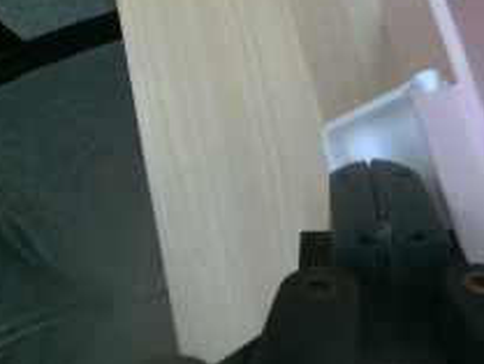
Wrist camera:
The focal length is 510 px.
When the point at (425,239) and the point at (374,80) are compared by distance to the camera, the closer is the point at (425,239).
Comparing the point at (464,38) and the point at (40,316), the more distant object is the point at (40,316).
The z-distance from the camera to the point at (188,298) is 232 mm.
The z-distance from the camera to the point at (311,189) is 220 mm.
